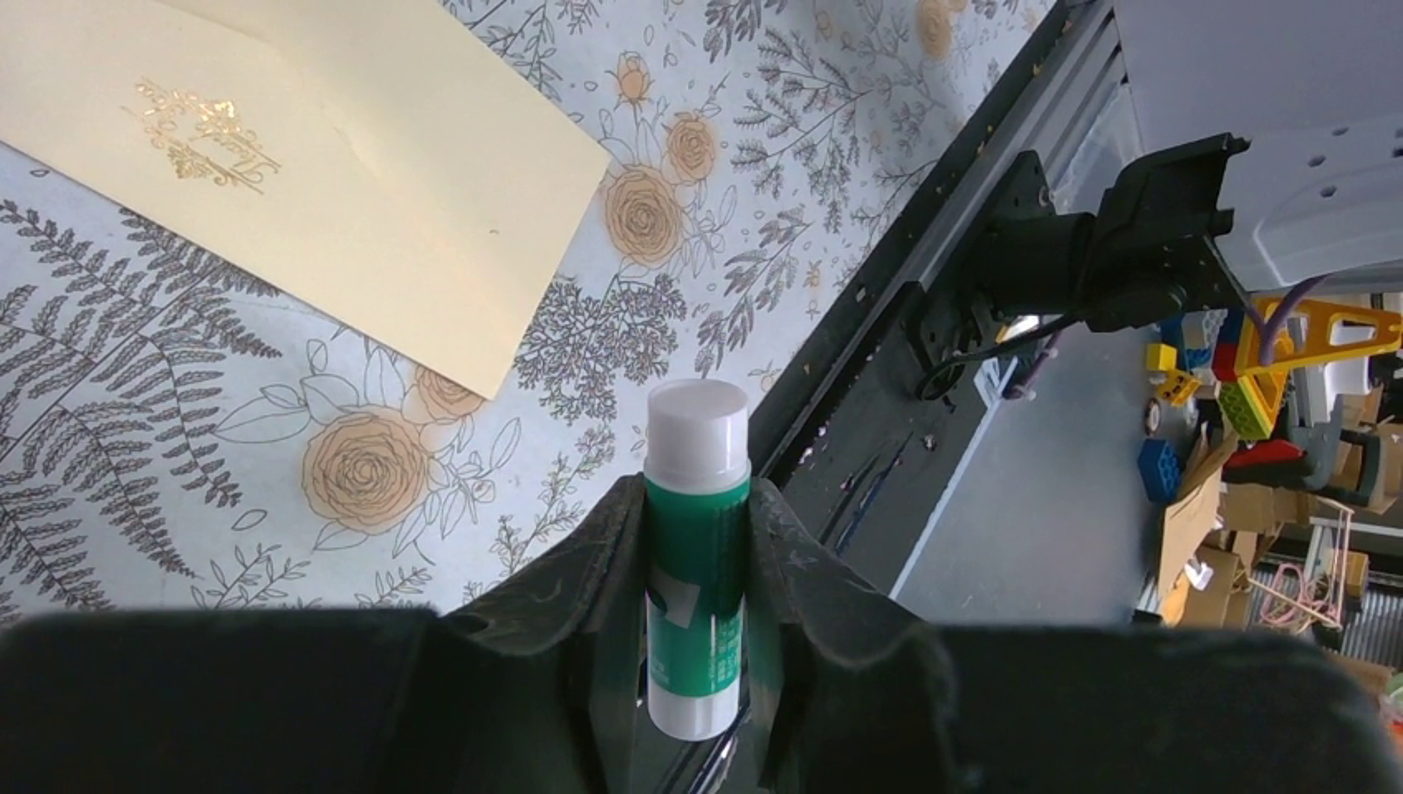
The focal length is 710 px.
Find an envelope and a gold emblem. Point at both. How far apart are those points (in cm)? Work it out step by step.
Envelope: at (313, 131), depth ≈ 21.3 cm
Gold emblem: at (212, 148), depth ≈ 19.7 cm
Gap across the image ≈ 2.2 cm
Depth gap = 21.3 - 19.7 = 1.6 cm
Straight-line distance = sqrt(gap across the image^2 + depth gap^2) = sqrt(2.2^2 + 1.6^2) = 2.7 cm
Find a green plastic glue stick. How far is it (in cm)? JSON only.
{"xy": [699, 462], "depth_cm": 12.0}
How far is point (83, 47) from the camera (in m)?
0.179
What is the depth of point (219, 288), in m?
0.202
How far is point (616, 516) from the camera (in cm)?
11.7
